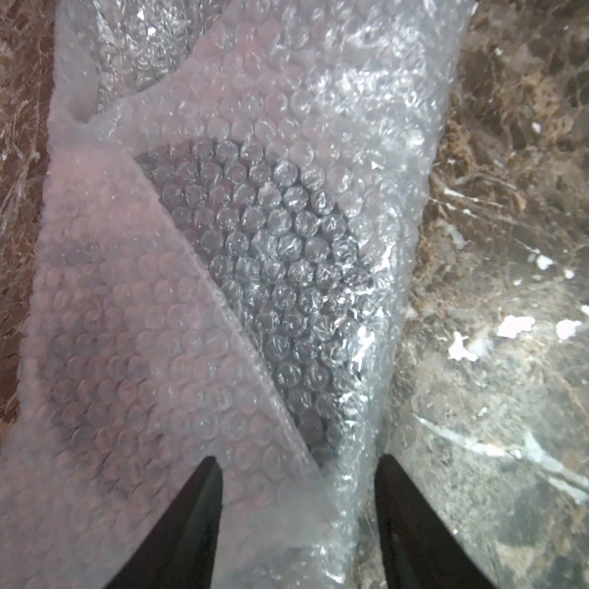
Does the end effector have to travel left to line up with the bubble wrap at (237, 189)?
yes

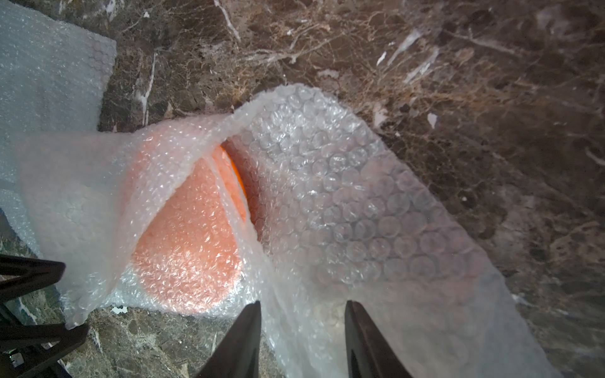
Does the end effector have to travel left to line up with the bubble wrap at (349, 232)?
no

